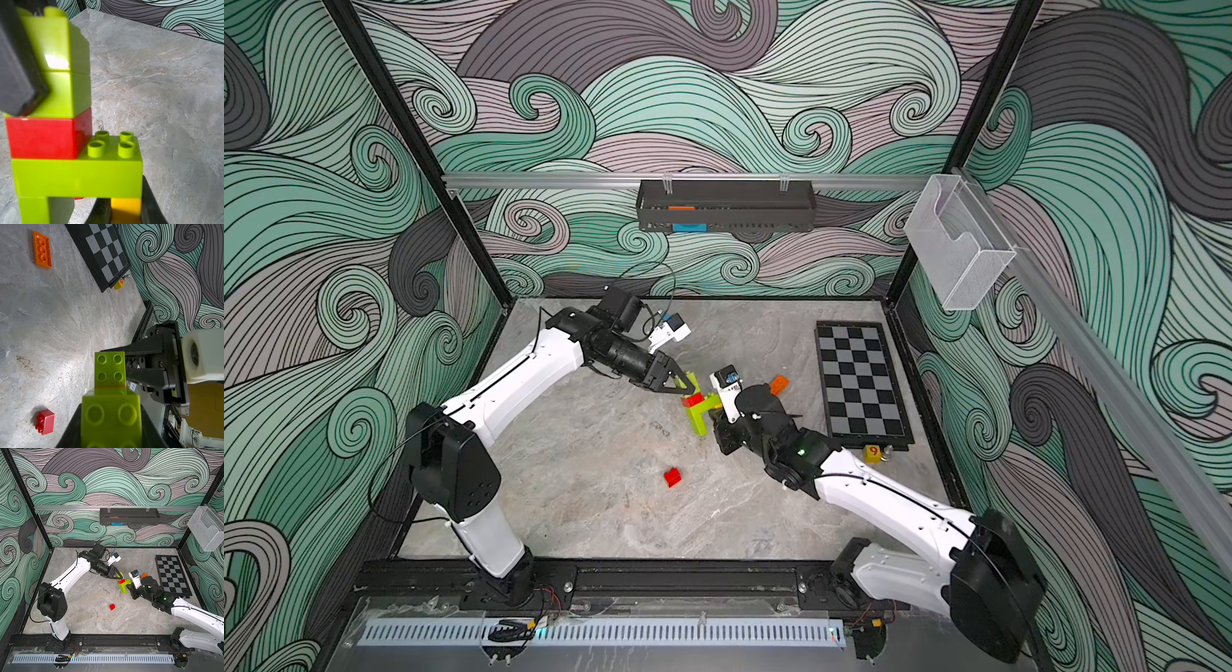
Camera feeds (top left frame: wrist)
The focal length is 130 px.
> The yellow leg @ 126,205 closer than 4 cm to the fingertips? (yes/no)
yes
